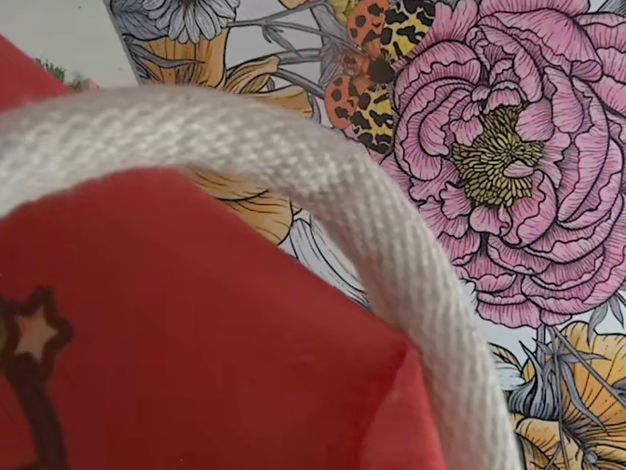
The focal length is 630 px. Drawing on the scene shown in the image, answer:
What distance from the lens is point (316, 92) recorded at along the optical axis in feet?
2.24

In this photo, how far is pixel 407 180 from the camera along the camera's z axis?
0.68 meters

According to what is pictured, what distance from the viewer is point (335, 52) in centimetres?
66.6

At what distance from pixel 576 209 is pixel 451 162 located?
139 mm

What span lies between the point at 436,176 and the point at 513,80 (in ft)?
0.41

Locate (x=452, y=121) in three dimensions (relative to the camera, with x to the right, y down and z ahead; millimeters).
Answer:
(150, -114, 654)

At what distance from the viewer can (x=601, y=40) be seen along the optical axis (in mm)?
595

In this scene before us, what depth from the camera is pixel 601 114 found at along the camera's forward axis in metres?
0.61

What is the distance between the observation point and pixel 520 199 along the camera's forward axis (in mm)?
656

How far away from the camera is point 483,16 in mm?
619

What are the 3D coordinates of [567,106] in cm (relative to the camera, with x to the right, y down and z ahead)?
(26.2, -12.4, 61.9)

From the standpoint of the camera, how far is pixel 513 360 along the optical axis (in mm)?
701
